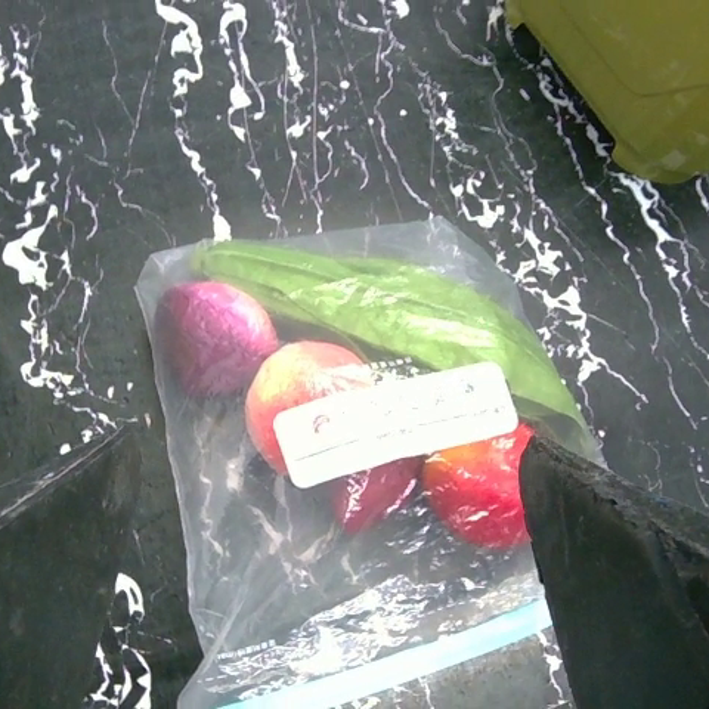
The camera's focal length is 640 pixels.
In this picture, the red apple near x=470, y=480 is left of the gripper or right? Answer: Right
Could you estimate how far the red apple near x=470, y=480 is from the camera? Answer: Around 32.5 cm
